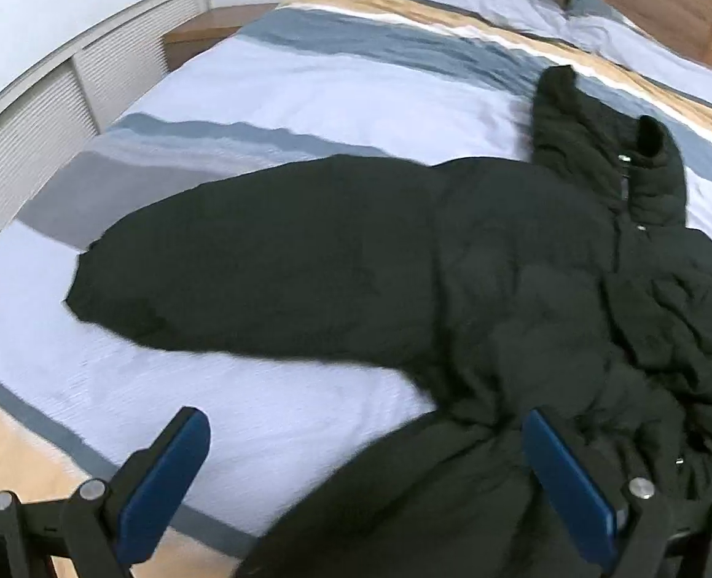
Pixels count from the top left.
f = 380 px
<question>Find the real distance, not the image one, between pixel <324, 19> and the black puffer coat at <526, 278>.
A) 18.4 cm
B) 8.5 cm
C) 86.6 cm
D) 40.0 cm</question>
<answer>C</answer>
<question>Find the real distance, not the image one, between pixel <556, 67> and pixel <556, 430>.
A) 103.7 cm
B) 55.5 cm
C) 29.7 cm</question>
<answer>B</answer>
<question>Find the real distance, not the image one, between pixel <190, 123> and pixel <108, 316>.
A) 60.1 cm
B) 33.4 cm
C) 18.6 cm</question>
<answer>B</answer>
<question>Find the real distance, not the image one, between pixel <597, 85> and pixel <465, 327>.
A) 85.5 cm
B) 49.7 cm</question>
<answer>A</answer>
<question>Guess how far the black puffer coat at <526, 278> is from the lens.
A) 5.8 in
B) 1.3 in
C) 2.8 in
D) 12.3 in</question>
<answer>D</answer>
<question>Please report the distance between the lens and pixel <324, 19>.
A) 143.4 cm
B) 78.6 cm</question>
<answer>B</answer>
